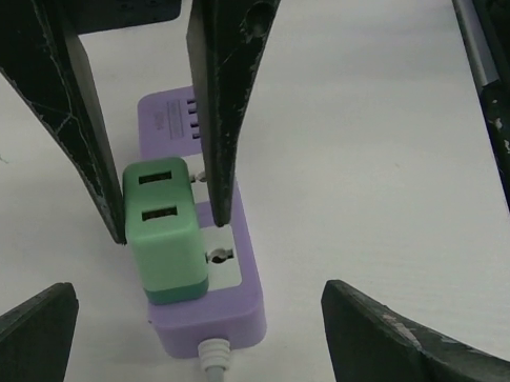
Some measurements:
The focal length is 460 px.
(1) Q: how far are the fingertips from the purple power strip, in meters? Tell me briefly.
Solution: The gap is 0.037 m.
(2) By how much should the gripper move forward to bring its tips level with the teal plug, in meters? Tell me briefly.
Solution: Roughly 0.019 m ahead of the tips.
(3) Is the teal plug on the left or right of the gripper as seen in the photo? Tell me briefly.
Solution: Easy: left.
